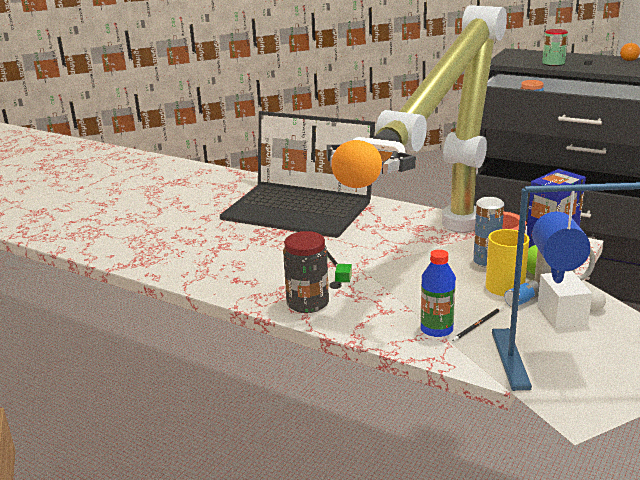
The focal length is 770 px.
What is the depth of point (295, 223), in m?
1.730
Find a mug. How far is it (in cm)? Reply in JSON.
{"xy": [504, 260], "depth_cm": 140.2}
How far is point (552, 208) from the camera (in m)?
1.475
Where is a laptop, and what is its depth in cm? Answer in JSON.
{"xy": [301, 176], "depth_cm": 189.3}
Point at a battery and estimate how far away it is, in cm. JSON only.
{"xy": [525, 293], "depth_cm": 139.0}
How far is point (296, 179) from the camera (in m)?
1.901
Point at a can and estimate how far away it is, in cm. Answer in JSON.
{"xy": [486, 226], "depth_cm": 149.3}
